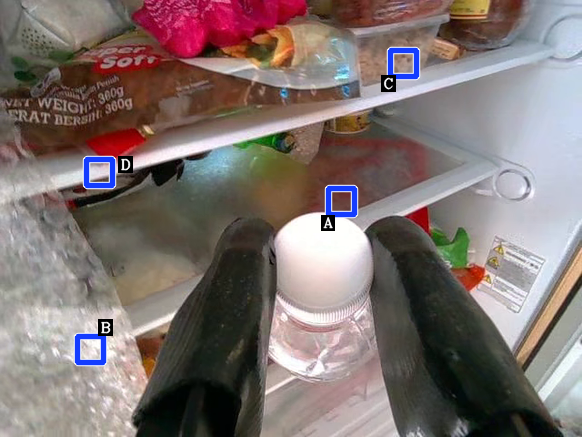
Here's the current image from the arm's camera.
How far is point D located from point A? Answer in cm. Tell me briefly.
About 30.7cm, straight-line.
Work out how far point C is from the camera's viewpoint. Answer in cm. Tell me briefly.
Around 31.2cm.
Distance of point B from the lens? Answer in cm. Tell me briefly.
About 18.7cm.
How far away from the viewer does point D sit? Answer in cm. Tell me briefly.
Somewhere near 21.4cm.
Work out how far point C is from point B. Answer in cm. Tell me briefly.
My estimate is 30.5cm.
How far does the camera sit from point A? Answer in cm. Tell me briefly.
Around 46.8cm.
